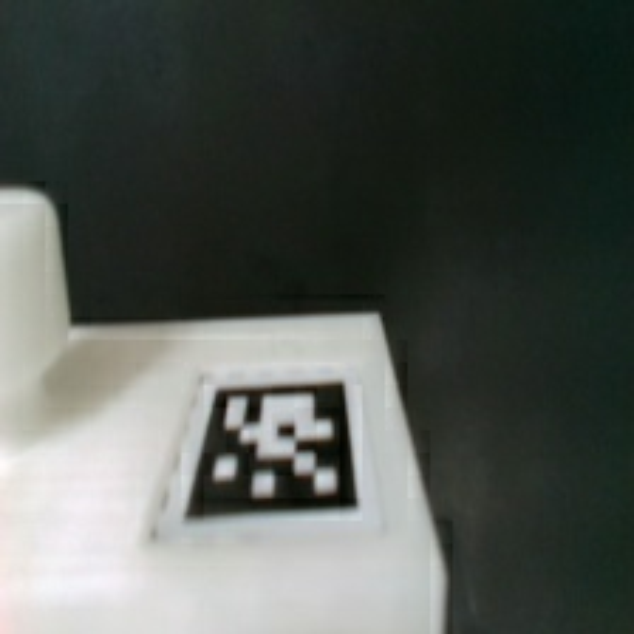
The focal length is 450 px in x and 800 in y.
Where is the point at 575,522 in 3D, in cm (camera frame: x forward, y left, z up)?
(12.1, -6.8, -3.2)

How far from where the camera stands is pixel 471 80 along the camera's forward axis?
0.100m

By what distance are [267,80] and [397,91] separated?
0.029 meters

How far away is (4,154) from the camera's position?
97mm

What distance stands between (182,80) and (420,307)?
62 millimetres

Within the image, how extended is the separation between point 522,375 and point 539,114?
3.6cm

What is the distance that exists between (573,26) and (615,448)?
0.062 metres

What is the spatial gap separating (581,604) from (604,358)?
41 millimetres

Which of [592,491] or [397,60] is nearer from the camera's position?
[397,60]

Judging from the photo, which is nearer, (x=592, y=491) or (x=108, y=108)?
(x=108, y=108)

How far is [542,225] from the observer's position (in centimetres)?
10.6

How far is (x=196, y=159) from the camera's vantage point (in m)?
0.100

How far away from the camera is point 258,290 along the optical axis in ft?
0.347

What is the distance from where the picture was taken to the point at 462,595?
0.123m

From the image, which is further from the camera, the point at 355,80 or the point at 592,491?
the point at 592,491

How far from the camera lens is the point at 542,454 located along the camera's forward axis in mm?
117

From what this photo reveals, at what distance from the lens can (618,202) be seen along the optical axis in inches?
4.20

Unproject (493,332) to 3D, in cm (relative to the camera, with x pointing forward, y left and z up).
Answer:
(11.0, -4.2, -0.3)

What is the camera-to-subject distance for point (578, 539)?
122mm

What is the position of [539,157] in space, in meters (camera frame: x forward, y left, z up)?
(0.104, -0.050, 0.020)

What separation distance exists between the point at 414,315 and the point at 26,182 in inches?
3.53
